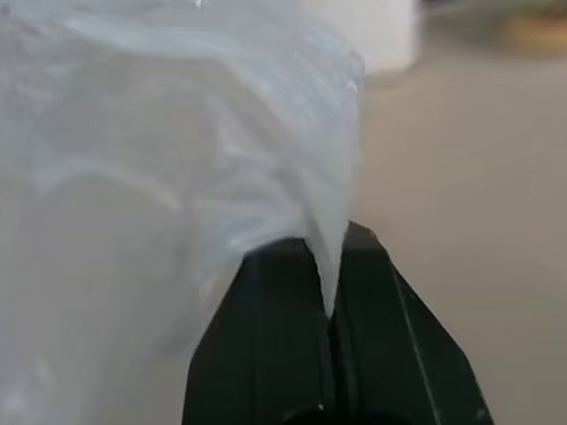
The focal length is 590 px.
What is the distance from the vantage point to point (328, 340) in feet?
0.213

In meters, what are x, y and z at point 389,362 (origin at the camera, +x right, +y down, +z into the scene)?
(0.011, 0.016, 0.063)

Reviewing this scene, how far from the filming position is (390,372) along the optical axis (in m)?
0.062

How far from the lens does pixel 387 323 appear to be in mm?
66

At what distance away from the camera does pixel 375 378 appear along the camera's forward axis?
0.061m

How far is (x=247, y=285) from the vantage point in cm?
7.0

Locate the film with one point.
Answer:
[70, 207]

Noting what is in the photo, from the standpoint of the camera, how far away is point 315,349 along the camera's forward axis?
6.3cm

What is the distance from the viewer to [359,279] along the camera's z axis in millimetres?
71

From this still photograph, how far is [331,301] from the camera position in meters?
0.069

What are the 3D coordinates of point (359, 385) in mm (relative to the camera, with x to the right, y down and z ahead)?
(8, 18, 61)
